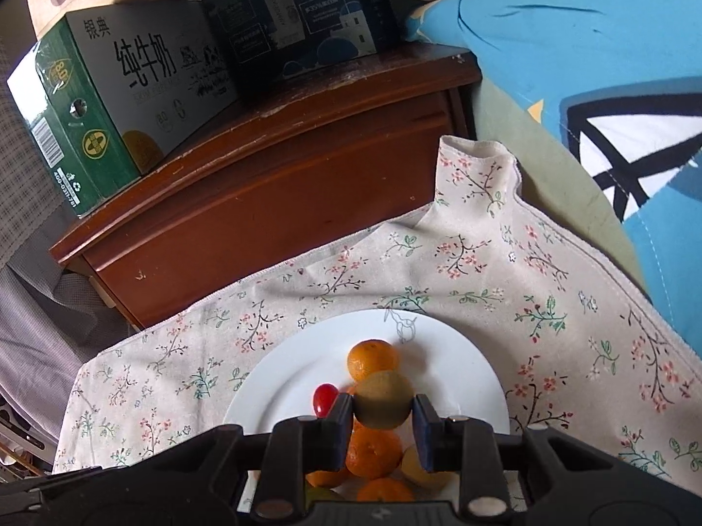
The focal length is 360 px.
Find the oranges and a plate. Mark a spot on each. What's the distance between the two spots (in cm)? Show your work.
Oranges: at (373, 361), depth: about 23.6 cm
Plate: at (462, 370), depth: about 23.3 cm
Gap in the image plane: about 5.9 cm
Depth gap = 23.6 - 23.3 = 0.3 cm
Distance = sqrt(gap in the image plane^2 + depth gap^2) = sqrt(5.9^2 + 0.3^2) = 5.9 cm
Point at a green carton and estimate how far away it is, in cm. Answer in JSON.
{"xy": [112, 103], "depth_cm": 21.4}
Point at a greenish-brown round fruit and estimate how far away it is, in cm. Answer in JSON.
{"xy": [384, 398], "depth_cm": 14.0}
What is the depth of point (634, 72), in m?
0.090
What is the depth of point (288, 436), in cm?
8.6
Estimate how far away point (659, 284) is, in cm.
12.2
